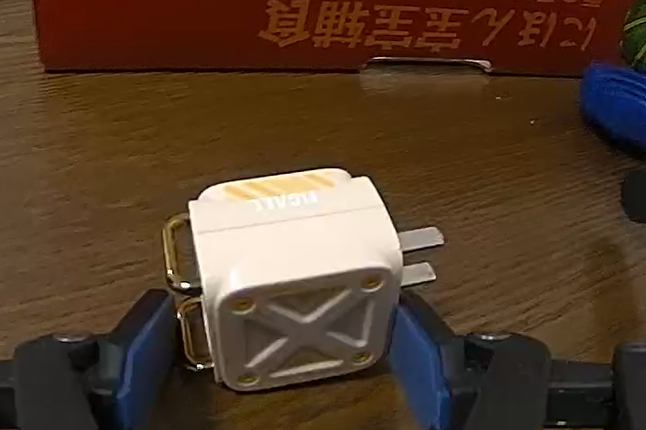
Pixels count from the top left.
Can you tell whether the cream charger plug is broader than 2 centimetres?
yes
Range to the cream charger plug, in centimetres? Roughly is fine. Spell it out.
thirteen centimetres
